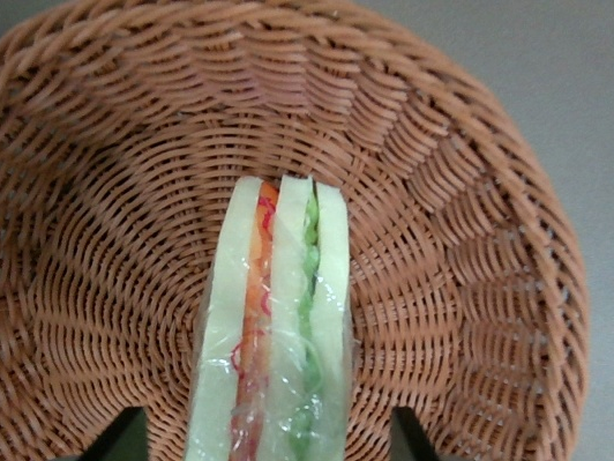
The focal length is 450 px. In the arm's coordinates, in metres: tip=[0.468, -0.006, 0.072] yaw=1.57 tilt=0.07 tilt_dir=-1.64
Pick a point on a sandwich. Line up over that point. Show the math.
Sandwich: at (276, 381)
Where the gripper would land: (279, 426)
Gap right in the image ≈ 0.001 m
Gap up in the image ≈ 0.023 m
Image right, in the arm's axes = (cos(yaw), sin(yaw)) = (cos(1.57), sin(1.57)) = (0.001, 1.000)
Image up, in the arm's axes = (-sin(yaw), cos(yaw)) = (-1.000, 0.001)
Move = gap right · image right + gap up · image up = 0.001 · (0.001, 1.000) + 0.023 · (-1.000, 0.001) = (-0.023, 0.001) m
New position = tip + move = (0.468, -0.006) + (-0.023, 0.001) = (0.445, -0.005) m
Distance to move = √((-0.023)² + 0.001²) = 0.023 m
Lined up to begin with (within 0.02 m)? 0.023 ≥ 0.02, so no
